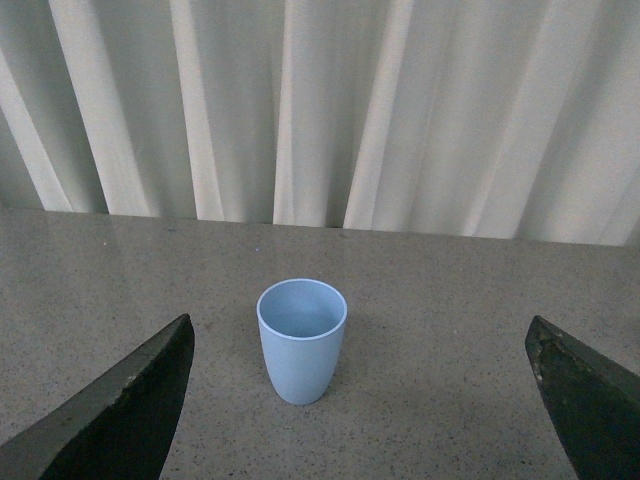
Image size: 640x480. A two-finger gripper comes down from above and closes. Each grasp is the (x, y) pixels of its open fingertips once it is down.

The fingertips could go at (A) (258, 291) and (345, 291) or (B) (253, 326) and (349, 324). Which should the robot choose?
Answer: B

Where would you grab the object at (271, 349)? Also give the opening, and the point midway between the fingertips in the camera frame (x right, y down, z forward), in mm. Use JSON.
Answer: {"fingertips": [[252, 331], [350, 331]], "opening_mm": 90, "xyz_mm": [-16, 78, 366]}

